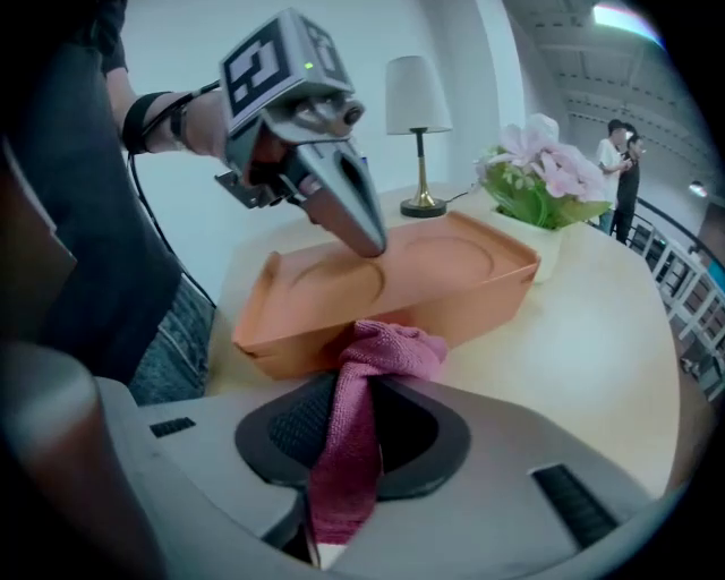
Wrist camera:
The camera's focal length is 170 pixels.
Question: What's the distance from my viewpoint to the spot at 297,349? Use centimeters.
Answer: Looks like 11.0 centimeters.

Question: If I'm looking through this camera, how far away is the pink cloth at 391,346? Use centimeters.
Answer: Approximately 10.0 centimeters.

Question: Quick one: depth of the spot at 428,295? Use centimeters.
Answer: Estimated at 10.9 centimeters.

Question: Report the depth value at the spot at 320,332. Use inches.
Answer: The spot at 320,332 sits about 4.1 inches away.

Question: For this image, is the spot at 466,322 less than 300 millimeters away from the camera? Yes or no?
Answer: yes

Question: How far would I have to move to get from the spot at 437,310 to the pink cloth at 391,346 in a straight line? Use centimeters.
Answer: Around 4.2 centimeters.

